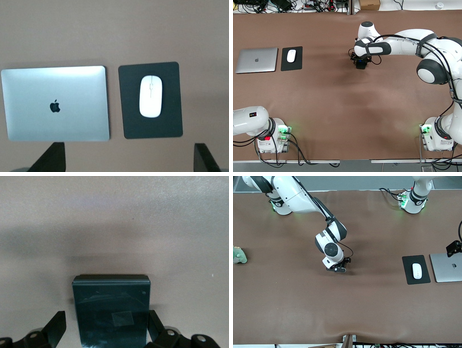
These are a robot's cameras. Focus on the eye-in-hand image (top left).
the mouse at (x=151, y=96) maximum length (inches): 4.5
width of the mouse at (x=151, y=96) in scene (inches): 2.3
the mouse at (x=151, y=96) depth value (inches): 23.0
